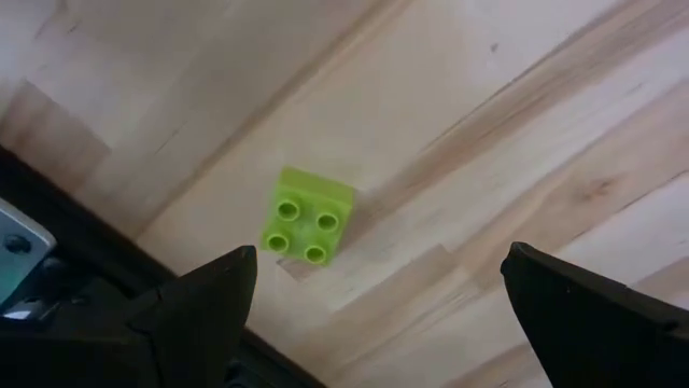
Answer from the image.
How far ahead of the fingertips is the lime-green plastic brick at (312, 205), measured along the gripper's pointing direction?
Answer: 3 cm
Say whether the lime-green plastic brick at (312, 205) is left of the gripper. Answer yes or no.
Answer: Yes
